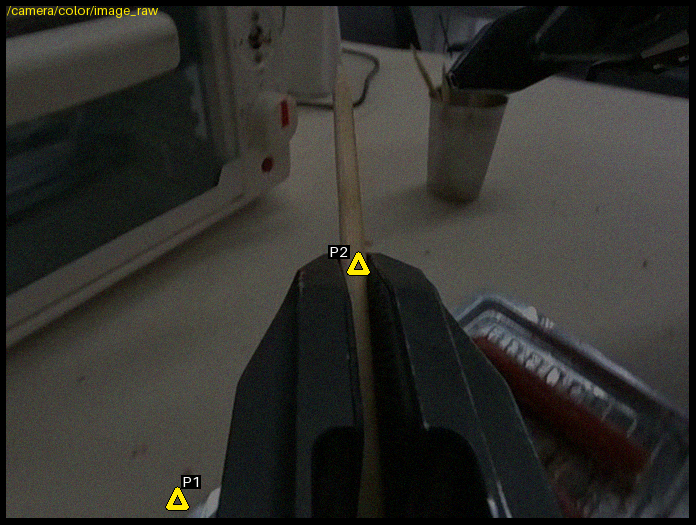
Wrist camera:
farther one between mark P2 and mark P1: Mark P1
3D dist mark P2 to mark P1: 198 millimeters
